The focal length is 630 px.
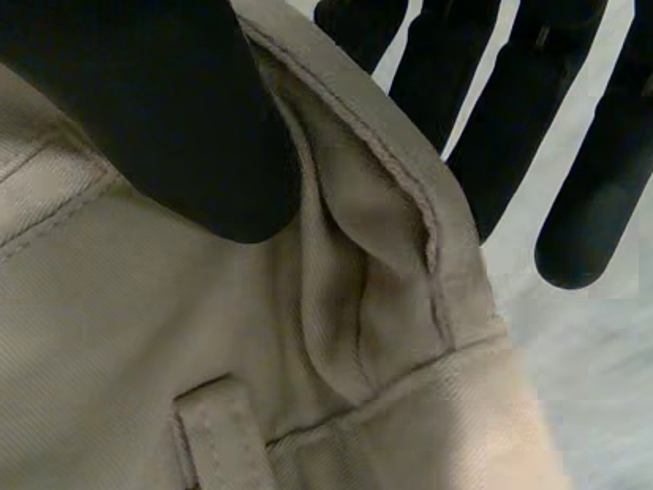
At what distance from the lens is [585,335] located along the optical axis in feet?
1.849

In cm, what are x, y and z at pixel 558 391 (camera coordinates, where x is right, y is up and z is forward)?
(22.2, -14.0, 57.3)

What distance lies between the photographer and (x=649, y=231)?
541 mm

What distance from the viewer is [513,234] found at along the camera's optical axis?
620 millimetres

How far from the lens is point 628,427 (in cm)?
53.0

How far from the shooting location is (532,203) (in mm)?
611

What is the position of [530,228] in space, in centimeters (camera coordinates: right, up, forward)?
(20.4, 1.7, 60.8)

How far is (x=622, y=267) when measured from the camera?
1.808 ft

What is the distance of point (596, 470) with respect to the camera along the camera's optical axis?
54.2 centimetres

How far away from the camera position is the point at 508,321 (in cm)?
61.2

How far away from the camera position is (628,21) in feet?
1.882
